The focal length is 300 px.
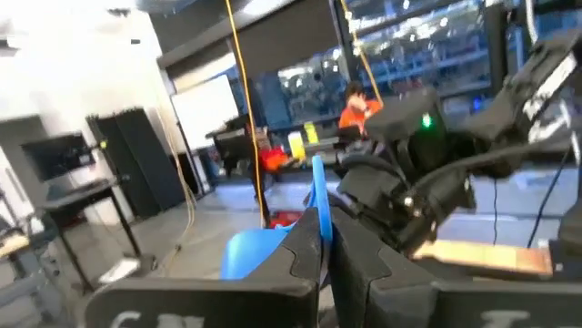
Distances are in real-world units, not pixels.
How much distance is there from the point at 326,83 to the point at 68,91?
3.238 metres

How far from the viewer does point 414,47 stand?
9.955 feet

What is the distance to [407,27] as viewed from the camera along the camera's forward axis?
9.817ft

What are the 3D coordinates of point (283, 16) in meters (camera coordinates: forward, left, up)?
(3.426, 0.123, 1.750)

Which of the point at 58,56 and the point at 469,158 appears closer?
the point at 469,158

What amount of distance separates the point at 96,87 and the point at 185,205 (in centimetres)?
205.0

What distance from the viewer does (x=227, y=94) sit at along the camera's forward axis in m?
3.879

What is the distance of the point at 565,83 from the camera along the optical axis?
34.5 centimetres

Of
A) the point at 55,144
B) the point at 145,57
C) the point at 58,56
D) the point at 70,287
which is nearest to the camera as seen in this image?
the point at 55,144

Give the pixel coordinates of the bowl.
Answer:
(253, 258)

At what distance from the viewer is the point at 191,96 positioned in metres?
4.124

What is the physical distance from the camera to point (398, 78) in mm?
3198

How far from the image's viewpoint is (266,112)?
4.072 metres

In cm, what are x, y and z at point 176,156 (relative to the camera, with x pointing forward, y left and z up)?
(452.1, 179.9, 16.3)

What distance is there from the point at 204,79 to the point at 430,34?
2946mm

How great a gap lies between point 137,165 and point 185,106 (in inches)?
41.50

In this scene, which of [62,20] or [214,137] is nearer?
[214,137]

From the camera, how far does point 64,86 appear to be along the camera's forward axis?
11.992 feet
